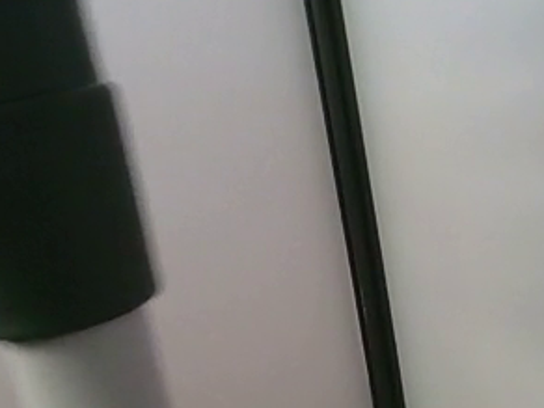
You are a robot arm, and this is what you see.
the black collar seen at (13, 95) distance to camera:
3.2in
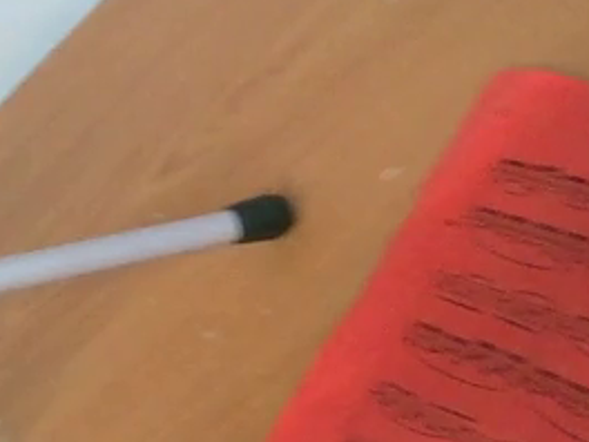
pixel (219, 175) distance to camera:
16.6in
